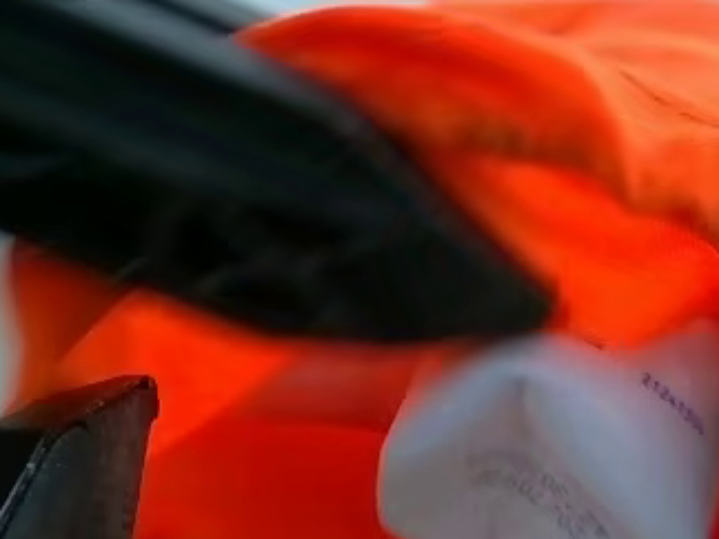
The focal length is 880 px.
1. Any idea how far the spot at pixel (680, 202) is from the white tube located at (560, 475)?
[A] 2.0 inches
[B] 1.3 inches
[B]
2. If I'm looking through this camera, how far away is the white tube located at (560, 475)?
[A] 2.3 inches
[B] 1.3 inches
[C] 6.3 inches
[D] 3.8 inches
[D]
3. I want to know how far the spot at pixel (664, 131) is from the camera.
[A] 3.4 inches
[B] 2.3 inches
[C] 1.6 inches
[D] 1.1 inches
[A]
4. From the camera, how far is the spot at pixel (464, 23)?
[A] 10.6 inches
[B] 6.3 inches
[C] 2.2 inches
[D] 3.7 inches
[D]
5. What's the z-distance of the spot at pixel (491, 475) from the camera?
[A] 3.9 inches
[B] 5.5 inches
[A]
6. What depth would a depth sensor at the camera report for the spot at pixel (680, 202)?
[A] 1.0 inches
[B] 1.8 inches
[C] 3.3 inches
[C]
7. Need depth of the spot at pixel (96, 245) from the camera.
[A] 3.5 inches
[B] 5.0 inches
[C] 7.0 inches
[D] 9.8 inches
[A]
